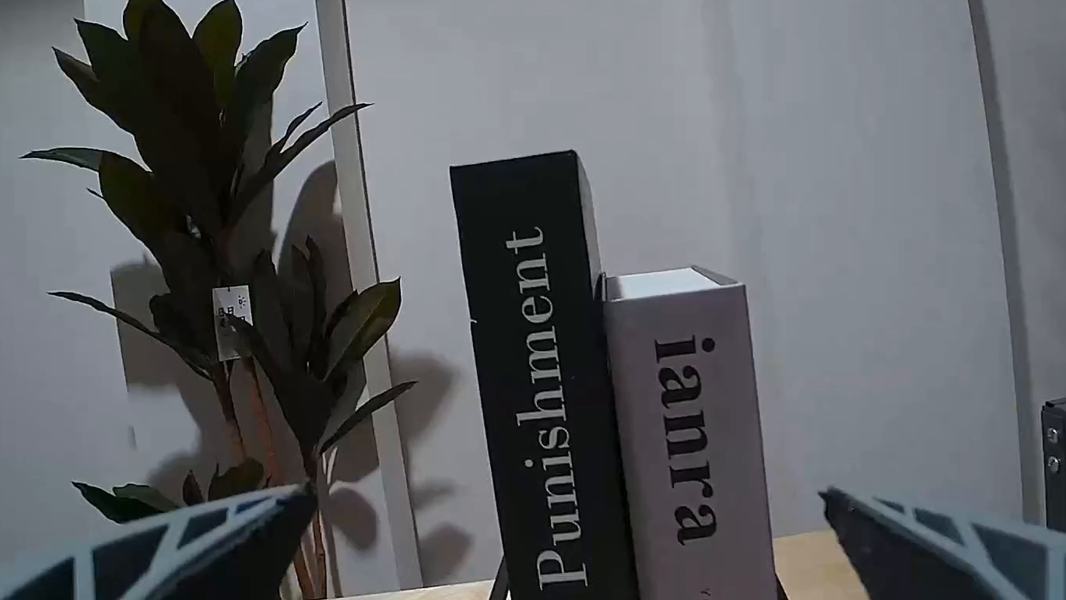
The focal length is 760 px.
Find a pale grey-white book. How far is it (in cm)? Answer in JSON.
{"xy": [678, 328], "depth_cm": 24.2}
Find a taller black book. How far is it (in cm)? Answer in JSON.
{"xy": [519, 211], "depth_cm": 23.3}
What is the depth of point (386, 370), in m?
1.633
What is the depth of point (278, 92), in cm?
142.9
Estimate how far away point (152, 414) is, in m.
1.459
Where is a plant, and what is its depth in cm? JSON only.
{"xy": [194, 103], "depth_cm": 116.0}
